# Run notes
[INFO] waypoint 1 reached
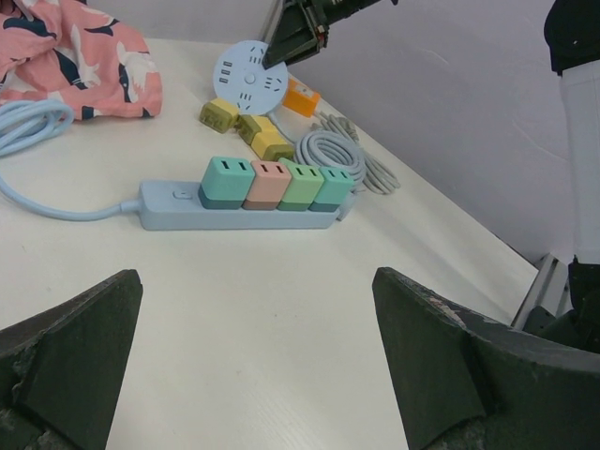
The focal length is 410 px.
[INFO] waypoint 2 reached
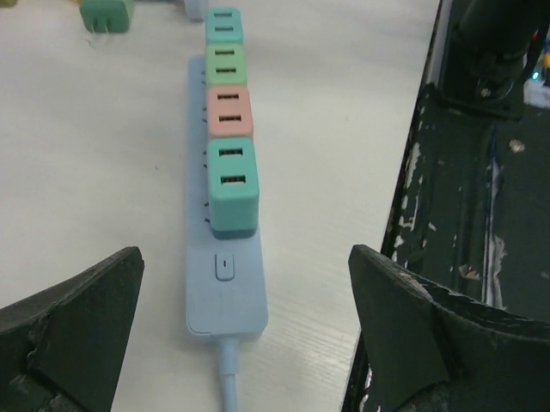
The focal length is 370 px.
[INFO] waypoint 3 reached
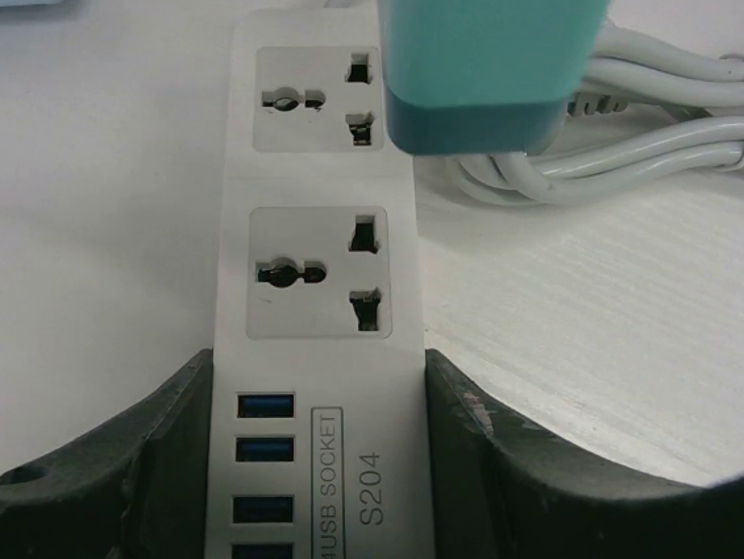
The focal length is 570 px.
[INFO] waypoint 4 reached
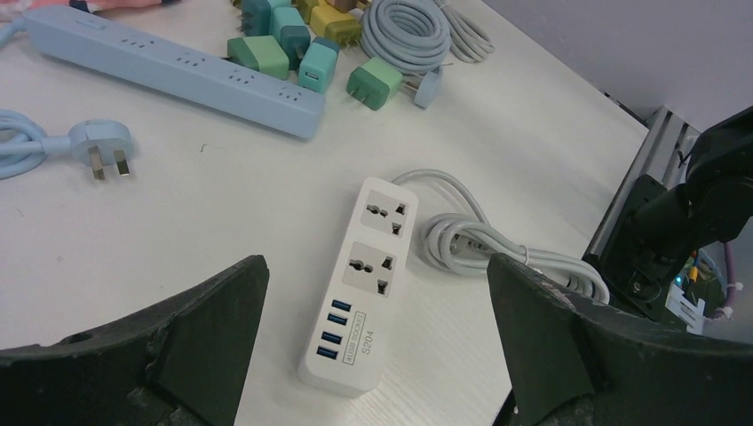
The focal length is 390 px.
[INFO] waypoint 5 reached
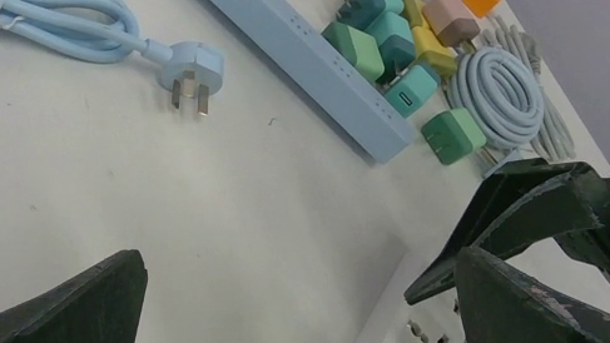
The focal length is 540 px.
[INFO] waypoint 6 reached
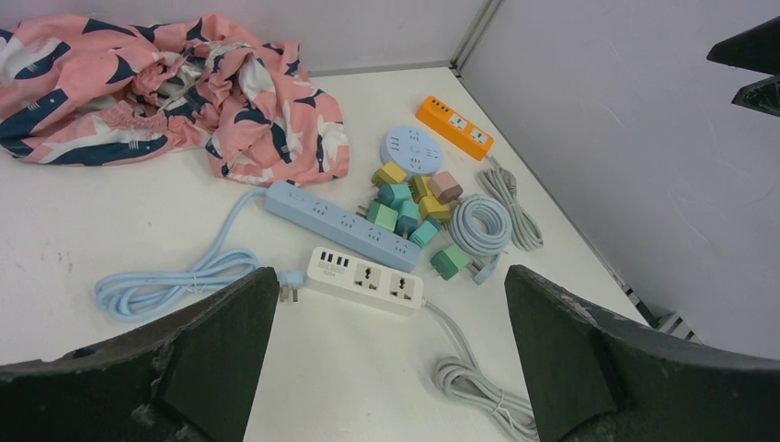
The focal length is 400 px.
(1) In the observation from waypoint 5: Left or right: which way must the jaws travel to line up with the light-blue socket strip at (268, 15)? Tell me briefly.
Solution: To line up with the light-blue socket strip at (268, 15), the gripper must shift left.
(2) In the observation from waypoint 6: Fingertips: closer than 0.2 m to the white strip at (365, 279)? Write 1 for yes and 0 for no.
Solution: 0
